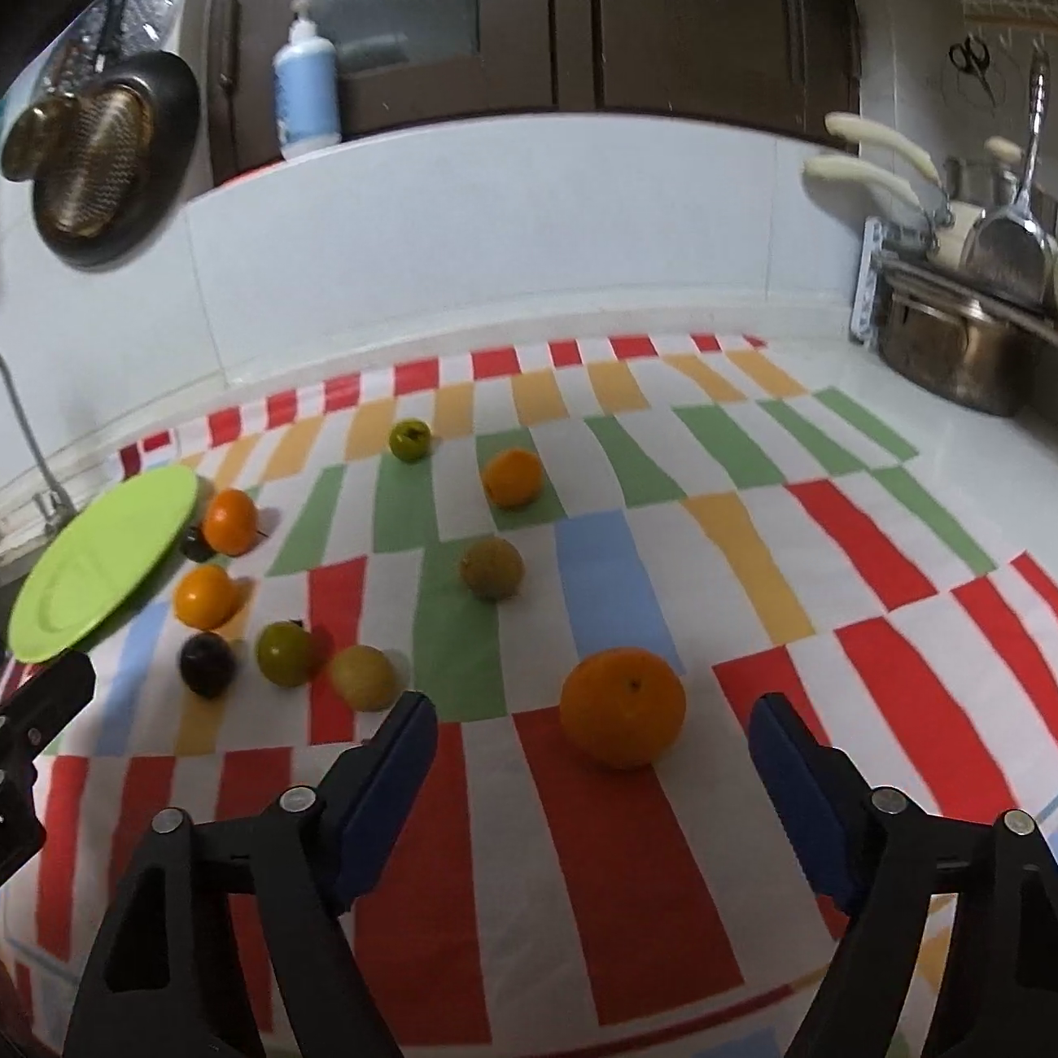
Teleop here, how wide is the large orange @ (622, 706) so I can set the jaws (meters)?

0.042

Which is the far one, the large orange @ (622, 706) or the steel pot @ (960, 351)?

steel pot

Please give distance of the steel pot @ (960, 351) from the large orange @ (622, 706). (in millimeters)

498

